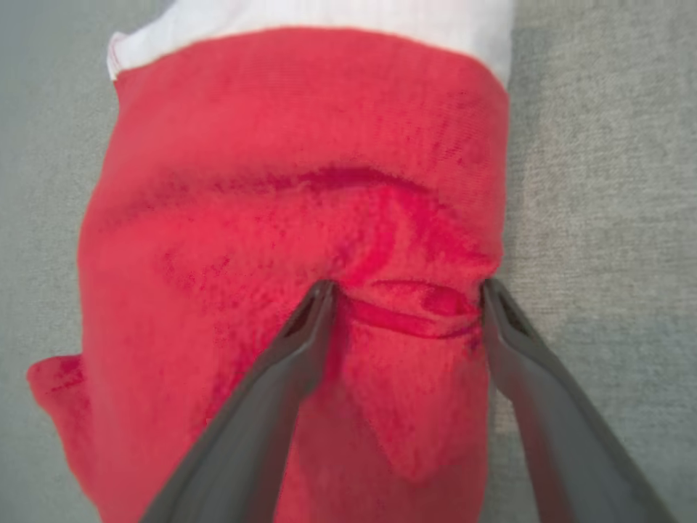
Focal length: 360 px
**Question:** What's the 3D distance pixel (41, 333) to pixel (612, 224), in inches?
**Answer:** 11

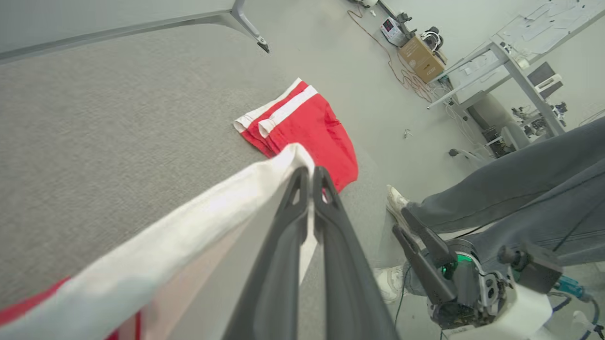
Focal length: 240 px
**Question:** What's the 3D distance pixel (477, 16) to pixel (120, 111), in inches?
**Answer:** 142

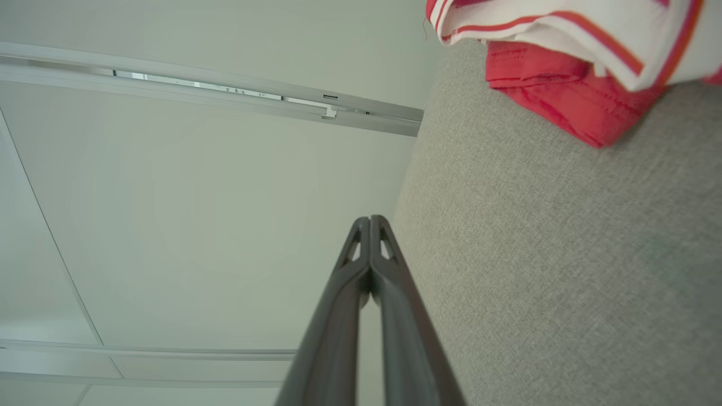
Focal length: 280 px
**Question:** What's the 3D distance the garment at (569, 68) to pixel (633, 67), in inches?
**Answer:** 2

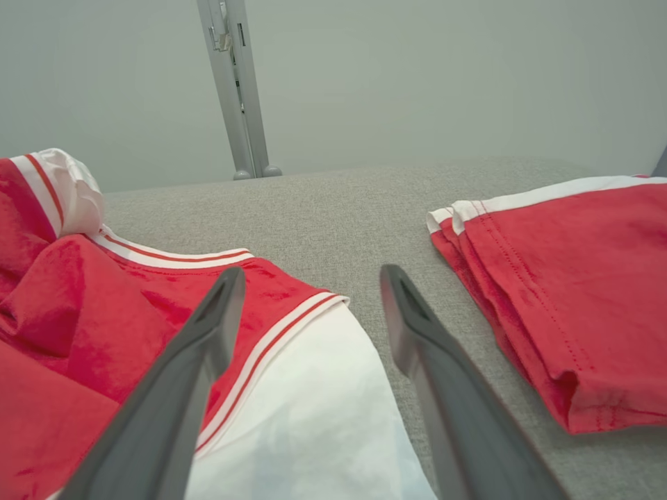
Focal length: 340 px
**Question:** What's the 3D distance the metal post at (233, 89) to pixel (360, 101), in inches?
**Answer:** 9

